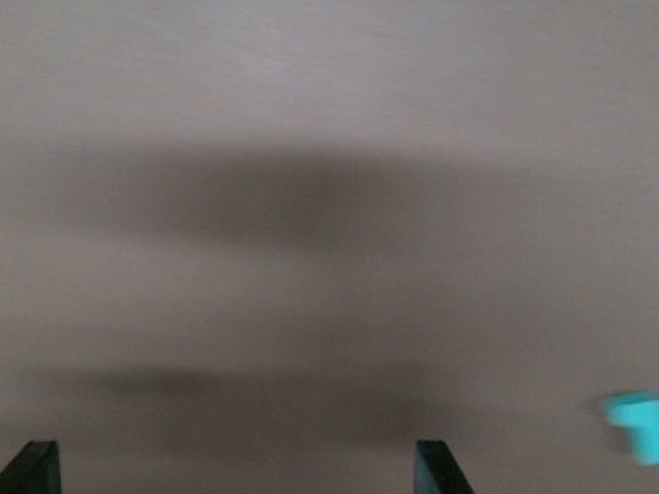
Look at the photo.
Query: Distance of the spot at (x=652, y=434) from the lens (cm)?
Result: 22.4 cm
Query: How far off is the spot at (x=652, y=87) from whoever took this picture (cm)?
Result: 20.3 cm
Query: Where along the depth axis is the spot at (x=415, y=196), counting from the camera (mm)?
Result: 206 mm
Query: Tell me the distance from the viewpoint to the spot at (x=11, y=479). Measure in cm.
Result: 12.4 cm
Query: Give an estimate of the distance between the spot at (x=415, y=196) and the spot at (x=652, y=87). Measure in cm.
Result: 8.4 cm
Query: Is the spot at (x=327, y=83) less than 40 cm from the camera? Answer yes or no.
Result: yes
